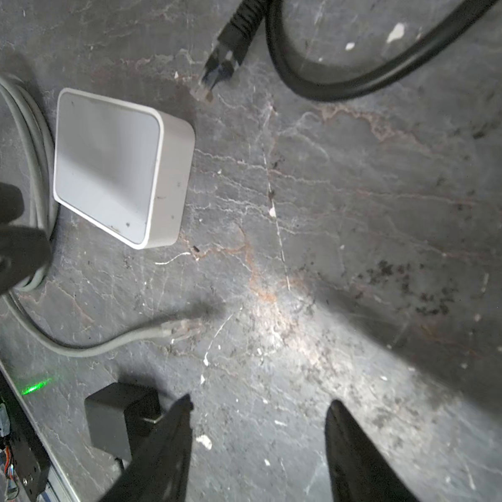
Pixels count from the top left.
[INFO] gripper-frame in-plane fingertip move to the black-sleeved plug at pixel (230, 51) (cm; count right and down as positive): -1, -10
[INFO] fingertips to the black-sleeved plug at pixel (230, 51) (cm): 13
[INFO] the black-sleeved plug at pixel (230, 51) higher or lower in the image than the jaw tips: higher
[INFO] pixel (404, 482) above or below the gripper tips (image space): below
